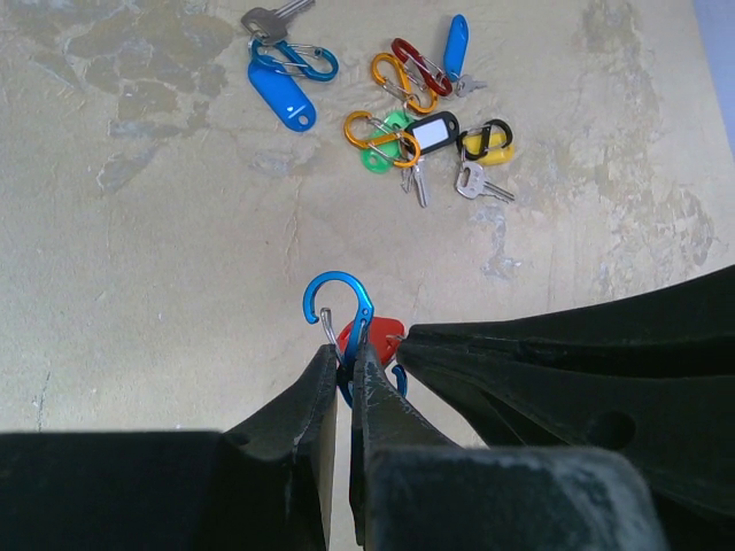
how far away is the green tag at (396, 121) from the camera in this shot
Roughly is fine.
Approx. 29 centimetres.
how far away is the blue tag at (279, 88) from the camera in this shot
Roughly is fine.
Approx. 26 centimetres.
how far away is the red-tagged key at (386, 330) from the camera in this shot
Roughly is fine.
Approx. 15 centimetres.
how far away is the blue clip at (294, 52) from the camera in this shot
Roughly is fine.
Approx. 26 centimetres.
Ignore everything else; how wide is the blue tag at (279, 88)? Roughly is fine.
Approx. 2 centimetres.
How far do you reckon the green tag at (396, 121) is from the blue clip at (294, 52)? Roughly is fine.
Approx. 7 centimetres.
